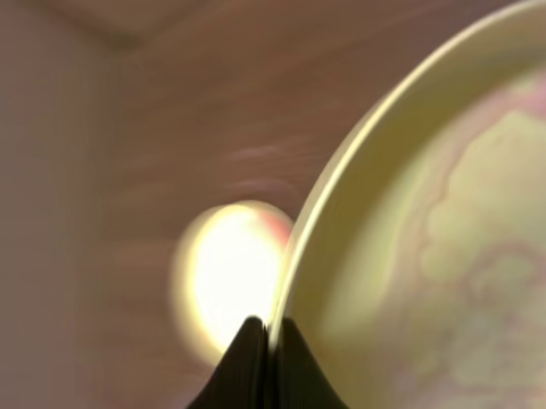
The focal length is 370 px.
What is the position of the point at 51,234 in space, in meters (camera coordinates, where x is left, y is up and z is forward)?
(0.336, -0.046, 0.554)

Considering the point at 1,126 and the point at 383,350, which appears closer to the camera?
the point at 383,350

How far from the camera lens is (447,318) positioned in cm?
12.8

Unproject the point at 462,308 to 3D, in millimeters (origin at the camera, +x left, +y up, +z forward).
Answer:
(-66, -36, 129)

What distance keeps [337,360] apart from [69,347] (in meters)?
0.585

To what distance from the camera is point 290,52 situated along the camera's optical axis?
0.452m

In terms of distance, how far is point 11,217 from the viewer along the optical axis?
0.525 m

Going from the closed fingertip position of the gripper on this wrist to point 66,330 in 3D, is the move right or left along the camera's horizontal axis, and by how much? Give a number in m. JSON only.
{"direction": "left", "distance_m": 0.314}

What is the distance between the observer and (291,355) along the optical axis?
72 mm

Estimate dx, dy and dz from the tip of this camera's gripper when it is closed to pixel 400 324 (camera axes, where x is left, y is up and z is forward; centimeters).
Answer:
(-4.4, -0.6, 2.7)

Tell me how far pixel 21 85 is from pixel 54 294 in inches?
12.40

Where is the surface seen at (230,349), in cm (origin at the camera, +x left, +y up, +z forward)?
(0.9, -3.0, 7.5)

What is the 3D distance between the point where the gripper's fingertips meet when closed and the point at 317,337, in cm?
1.9

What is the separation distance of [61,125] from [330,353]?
0.598 m

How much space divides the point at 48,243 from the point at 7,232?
0.179 feet

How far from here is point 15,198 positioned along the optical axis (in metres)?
0.529

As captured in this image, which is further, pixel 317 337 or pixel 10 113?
pixel 10 113

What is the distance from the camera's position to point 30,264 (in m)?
0.534

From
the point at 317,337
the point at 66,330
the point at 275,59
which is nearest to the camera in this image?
the point at 317,337

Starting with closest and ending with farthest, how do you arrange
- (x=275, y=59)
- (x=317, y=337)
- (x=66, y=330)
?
(x=317, y=337), (x=275, y=59), (x=66, y=330)

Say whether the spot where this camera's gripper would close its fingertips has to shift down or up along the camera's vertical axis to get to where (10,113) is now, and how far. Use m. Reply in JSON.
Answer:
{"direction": "up", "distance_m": 0.166}

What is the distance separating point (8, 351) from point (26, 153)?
28.5 centimetres

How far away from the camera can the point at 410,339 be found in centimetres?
12.4

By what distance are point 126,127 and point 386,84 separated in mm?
434

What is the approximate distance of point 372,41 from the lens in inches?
15.46

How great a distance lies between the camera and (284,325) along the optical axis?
8.7cm

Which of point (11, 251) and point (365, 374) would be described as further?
point (11, 251)
